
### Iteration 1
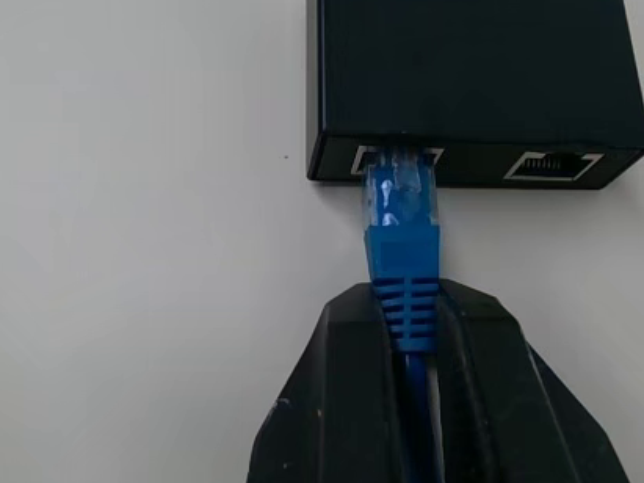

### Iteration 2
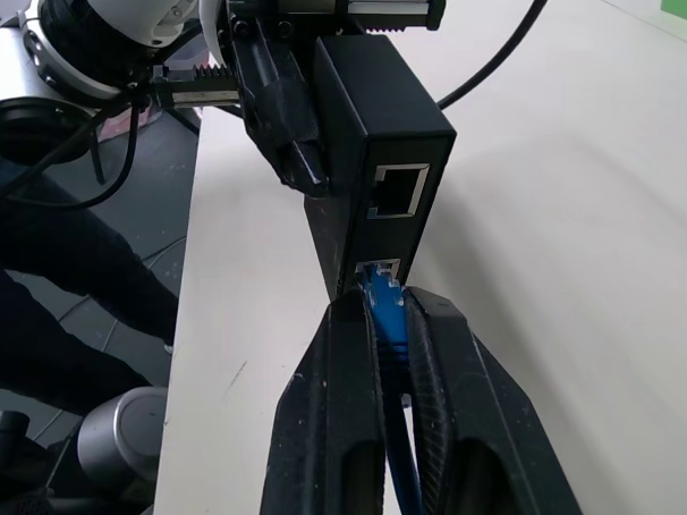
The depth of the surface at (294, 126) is 10.6 cm.
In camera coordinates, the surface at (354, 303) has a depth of 8.7 cm.
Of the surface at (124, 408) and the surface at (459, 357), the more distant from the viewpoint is the surface at (124, 408).
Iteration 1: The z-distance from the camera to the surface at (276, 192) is 10.8 cm.
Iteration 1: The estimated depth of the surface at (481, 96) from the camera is 9.6 cm.
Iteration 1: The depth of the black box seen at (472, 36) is 9.9 cm.
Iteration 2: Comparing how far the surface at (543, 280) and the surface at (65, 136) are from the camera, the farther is the surface at (65, 136).
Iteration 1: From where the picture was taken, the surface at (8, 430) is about 9.4 cm away.
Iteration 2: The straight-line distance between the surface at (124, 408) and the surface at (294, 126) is 37.5 cm.
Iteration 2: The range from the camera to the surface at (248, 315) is 25.3 cm.
